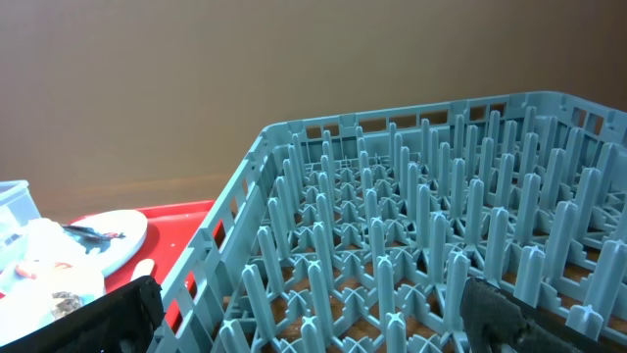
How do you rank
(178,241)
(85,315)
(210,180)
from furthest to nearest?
(210,180) > (178,241) > (85,315)

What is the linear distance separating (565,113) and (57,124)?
3.033 feet

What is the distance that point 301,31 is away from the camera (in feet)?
1.738

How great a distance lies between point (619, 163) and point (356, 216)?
0.320 metres

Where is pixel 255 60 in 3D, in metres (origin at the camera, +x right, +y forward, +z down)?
(-0.097, 0.557, -0.202)

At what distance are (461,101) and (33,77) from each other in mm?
799

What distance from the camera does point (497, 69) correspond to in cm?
53.0

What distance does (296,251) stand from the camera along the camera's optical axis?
38.5cm

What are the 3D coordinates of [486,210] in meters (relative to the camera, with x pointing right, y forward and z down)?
(0.223, 0.400, 0.044)

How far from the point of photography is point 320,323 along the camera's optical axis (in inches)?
10.47

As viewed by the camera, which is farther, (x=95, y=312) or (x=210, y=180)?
(x=210, y=180)

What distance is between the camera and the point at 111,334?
73mm

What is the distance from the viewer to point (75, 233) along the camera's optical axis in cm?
43.9

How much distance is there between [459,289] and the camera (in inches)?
9.41

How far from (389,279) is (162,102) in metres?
0.549

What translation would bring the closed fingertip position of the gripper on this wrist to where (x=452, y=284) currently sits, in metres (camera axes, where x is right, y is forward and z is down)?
(0.108, 0.146, 0.048)

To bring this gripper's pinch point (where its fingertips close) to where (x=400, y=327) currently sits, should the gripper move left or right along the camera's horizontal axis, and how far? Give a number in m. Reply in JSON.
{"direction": "right", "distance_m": 0.054}

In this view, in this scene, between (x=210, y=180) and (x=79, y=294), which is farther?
(x=210, y=180)

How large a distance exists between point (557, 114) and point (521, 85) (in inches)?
3.16

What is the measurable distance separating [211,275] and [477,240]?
0.279m

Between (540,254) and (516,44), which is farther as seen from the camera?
(516,44)

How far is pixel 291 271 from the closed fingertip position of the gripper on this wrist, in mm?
284

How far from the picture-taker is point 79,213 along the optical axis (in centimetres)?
60.2

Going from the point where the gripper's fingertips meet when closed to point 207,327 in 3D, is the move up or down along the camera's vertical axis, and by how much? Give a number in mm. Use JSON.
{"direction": "down", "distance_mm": 101}

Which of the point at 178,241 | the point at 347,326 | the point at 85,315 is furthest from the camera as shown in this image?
the point at 178,241

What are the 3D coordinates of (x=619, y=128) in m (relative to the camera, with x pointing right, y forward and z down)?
(0.377, 0.385, -0.057)

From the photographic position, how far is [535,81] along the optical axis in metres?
0.533
